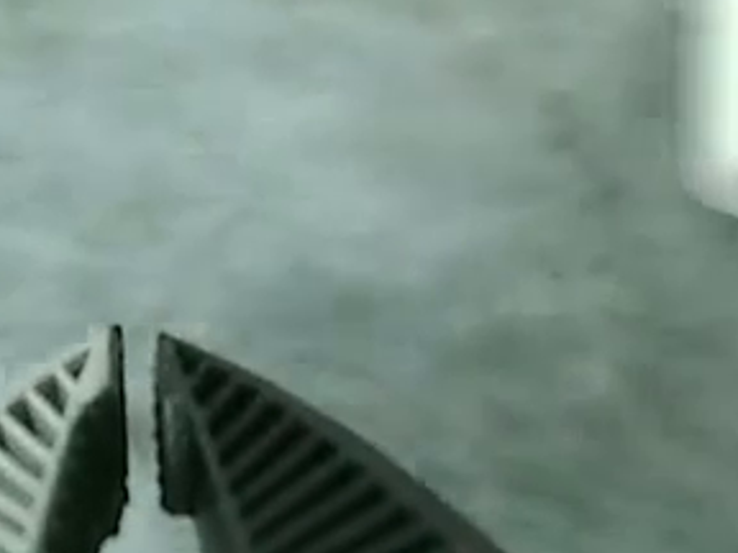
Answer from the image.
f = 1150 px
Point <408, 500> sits 10.2 cm from the camera.
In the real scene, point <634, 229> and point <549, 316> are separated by 2.0 cm, point to point.
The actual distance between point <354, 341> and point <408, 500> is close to 7.8 cm.
